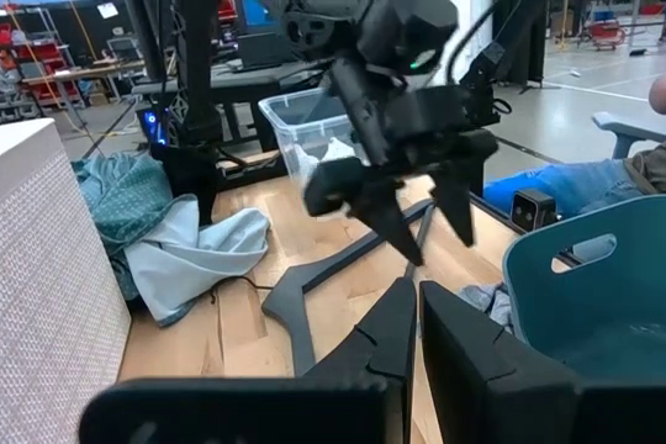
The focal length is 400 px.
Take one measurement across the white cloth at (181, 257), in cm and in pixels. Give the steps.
Physical size ≈ 17.3 cm
Edge pixels: (137, 288), (252, 209)
Size in pixels = √((252 - 137)² + (288 - 209)²) = 140 px
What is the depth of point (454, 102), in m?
0.320
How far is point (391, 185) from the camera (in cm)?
34.1
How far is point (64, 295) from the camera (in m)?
0.291
